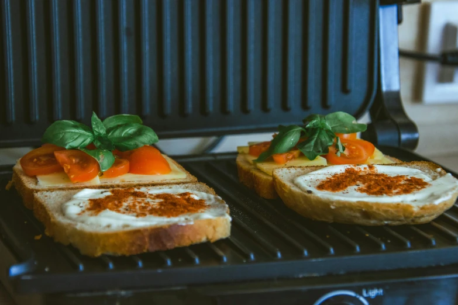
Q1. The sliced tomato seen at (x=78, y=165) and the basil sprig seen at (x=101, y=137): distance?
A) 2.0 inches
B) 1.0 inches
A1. B)

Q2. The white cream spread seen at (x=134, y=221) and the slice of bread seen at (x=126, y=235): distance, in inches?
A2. 0.5 inches

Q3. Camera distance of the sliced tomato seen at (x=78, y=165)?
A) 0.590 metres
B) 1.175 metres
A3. A)

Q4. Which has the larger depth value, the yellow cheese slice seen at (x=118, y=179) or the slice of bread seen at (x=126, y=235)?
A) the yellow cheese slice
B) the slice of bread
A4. A)

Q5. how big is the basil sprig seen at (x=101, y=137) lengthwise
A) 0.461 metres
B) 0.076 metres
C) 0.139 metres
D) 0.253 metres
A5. B)

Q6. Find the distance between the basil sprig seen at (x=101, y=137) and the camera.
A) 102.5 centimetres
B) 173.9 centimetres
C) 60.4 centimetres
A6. C)

